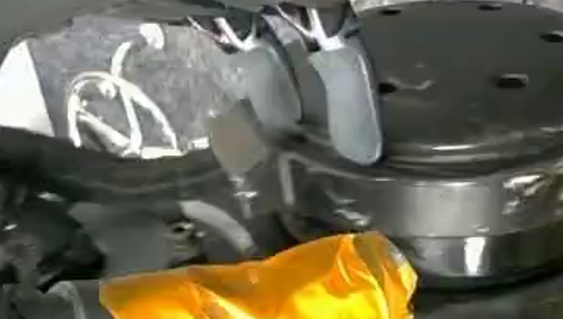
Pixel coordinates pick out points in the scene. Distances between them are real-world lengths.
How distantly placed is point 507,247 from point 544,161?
0.025 m

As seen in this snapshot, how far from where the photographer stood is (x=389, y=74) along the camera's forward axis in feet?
0.547

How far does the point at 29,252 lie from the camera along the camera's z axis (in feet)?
0.553

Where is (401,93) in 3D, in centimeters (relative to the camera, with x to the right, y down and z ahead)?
(2.9, -1.6, 15.9)

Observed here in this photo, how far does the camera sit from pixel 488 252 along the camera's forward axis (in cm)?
15.4

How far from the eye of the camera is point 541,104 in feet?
0.493

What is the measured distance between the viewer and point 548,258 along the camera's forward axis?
15.8 centimetres

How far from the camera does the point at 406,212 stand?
5.84 inches

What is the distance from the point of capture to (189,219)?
0.609 ft

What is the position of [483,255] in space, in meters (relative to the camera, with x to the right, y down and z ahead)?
(0.047, 0.023, 0.154)

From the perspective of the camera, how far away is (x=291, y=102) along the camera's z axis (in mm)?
164

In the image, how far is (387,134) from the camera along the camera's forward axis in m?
0.150

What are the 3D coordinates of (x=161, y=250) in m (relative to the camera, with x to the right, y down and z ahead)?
(-0.028, 0.022, 0.173)
